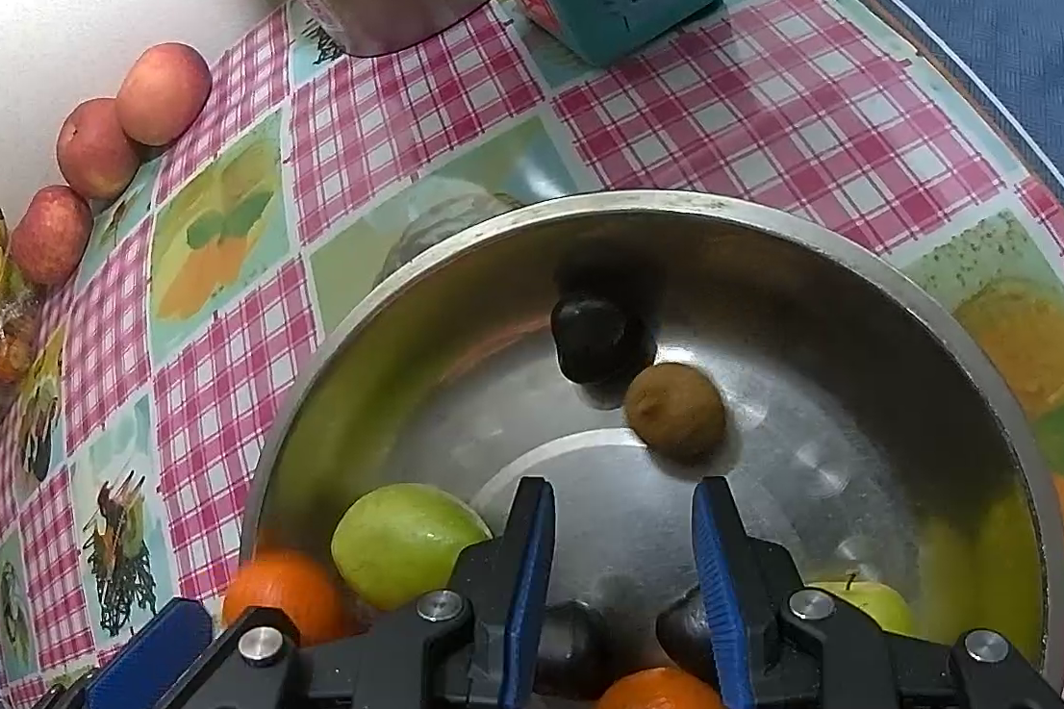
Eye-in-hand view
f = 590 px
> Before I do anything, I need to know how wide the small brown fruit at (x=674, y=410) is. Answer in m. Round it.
around 0.03m
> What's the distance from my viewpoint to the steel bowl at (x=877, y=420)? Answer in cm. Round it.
around 15cm
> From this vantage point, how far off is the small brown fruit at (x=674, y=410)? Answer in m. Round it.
around 0.15m
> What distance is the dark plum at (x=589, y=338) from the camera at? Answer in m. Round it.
around 0.16m
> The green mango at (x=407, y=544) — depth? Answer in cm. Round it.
around 14cm
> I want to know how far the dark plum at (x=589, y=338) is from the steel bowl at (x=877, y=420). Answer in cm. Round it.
around 8cm
